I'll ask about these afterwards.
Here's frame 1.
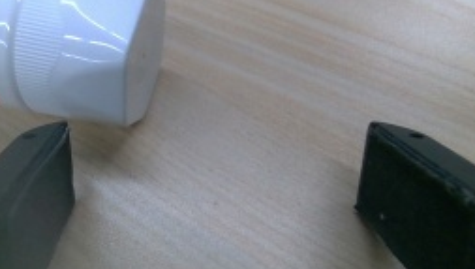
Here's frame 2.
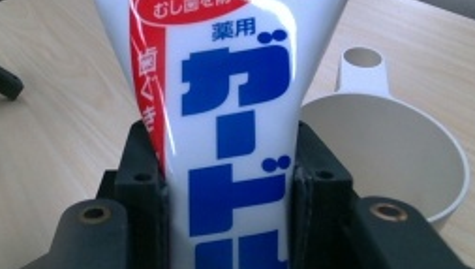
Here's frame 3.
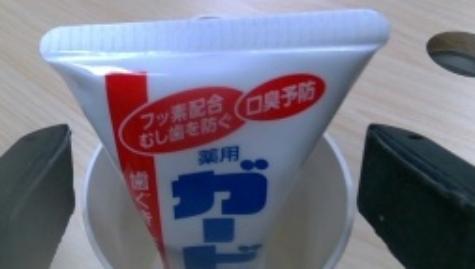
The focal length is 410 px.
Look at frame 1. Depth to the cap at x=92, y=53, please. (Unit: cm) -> ~8.4 centimetres.
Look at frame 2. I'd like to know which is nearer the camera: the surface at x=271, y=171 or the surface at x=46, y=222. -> The surface at x=271, y=171.
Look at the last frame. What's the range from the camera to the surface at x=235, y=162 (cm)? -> ~8.1 centimetres.
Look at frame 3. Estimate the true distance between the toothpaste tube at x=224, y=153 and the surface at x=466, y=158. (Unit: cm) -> ~20.7 centimetres.
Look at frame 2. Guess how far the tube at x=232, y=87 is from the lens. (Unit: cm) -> ~7.8 centimetres.
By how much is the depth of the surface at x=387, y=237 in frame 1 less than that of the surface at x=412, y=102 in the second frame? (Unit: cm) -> 25.9 centimetres.
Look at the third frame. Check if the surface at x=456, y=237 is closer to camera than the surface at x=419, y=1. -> Yep.
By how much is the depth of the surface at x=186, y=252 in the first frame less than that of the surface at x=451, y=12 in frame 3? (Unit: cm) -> 22.8 centimetres.
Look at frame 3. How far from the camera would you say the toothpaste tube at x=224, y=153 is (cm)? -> ~8.0 centimetres.
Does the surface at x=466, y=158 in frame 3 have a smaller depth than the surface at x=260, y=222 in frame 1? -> Nope.
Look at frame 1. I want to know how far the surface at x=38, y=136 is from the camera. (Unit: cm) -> ~8.1 centimetres.
